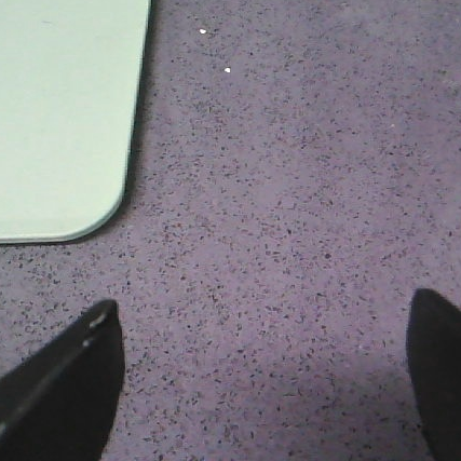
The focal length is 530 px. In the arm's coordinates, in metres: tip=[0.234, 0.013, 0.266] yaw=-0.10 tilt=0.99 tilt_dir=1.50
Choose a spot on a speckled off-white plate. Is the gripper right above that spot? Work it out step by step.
Speckled off-white plate: pixel (31, 45)
Spot straight below the gripper: below the picture
Gap right in the picture ≈ -0.185 m
Gap up in the picture ≈ 0.286 m
Picture right, in the arm's axes = (cos(yaw), sin(yaw)) = (cos(-0.10), sin(-0.10)) = (0.995, -0.100)
Picture up, in the arm's axes = (-sin(yaw), cos(yaw)) = (0.100, 0.995)
Move = gap right · picture right + gap up · picture up = -0.185 · (0.995, -0.100) + 0.286 · (0.100, 0.995) = (-0.155, 0.303) m
New position = tip + move = (0.234, 0.013) + (-0.155, 0.303) = (0.079, 0.316) m
Length of the move = √((-0.155)² + 0.303²) = 0.340 m
Lined up (within 0.02 m)? 0.340 ≥ 0.02, so no
